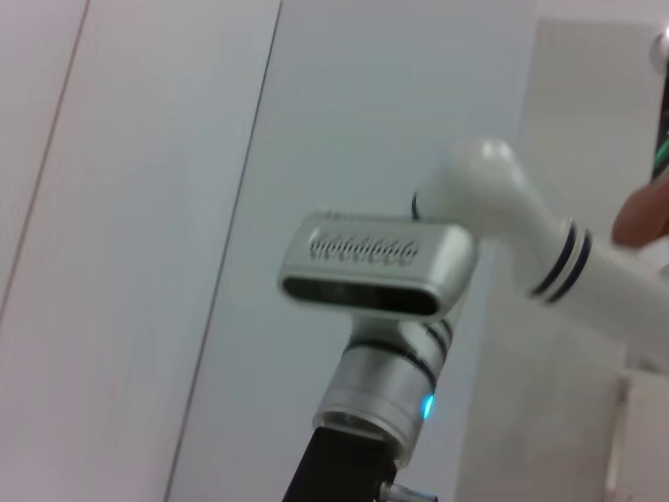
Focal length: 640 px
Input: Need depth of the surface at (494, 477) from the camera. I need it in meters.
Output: Around 1.75 m.
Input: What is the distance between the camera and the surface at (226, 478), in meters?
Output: It's roughly 0.89 m from the lens.
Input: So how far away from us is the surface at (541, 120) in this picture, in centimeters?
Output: About 187 cm.
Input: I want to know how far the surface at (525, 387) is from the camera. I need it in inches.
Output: I'd say 70 in.
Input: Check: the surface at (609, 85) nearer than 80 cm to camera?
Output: no
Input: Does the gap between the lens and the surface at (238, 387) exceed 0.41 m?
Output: yes
